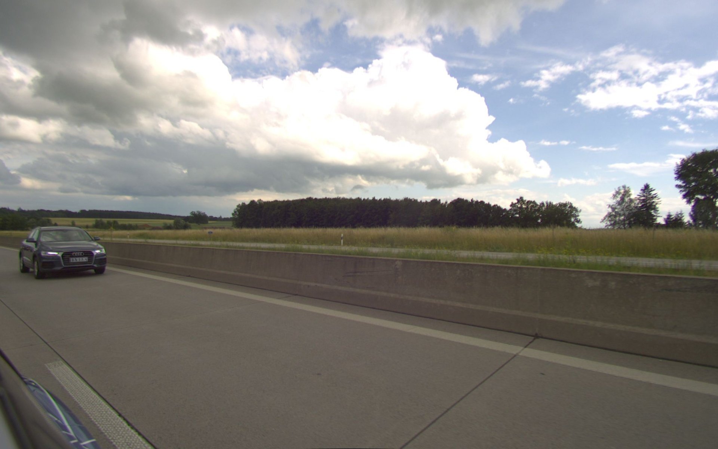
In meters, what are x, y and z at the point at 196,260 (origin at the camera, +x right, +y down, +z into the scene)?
(-4.77, 1.12, 11.35)

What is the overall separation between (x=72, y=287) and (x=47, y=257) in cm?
583

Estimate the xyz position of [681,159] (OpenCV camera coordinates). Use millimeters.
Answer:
(24973, -4699, 28356)

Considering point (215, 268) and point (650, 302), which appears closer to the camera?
point (650, 302)

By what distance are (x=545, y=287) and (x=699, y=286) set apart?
1524 millimetres

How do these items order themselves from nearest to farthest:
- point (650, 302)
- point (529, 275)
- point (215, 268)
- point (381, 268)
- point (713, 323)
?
point (713, 323), point (650, 302), point (529, 275), point (381, 268), point (215, 268)

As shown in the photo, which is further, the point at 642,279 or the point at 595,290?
the point at 595,290

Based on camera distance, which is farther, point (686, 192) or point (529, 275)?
point (686, 192)

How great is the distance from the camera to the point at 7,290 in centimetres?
919

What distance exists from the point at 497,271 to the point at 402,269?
1.64 m

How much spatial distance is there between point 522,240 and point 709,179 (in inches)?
517

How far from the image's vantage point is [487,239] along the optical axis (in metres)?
28.0

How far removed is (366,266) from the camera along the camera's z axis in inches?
276

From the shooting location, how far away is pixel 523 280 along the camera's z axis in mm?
5206

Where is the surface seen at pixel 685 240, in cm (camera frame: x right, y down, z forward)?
(1912, 97, 2149)

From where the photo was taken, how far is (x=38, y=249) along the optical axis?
1381 cm

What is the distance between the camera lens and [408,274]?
6344 millimetres

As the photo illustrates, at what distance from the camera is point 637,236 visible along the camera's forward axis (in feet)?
75.0

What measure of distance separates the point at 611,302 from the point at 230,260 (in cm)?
855

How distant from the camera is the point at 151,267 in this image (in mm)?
13376

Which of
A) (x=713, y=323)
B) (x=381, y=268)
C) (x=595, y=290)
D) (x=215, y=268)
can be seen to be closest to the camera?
(x=713, y=323)

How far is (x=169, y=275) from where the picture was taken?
1168 centimetres

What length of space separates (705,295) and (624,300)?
0.71m
